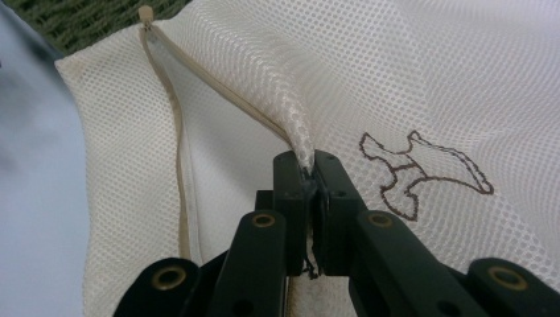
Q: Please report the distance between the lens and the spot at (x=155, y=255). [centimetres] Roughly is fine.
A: It's about 19 cm away.
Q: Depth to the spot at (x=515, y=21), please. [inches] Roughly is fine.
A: I'd estimate 9 in.
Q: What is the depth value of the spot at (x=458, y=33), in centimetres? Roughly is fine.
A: Close to 23 cm.
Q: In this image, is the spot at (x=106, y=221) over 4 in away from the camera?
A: yes
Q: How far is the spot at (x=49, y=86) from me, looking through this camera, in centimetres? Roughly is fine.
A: Maybe 27 cm.
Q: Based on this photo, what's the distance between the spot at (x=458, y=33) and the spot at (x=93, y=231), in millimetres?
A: My estimate is 316 mm.
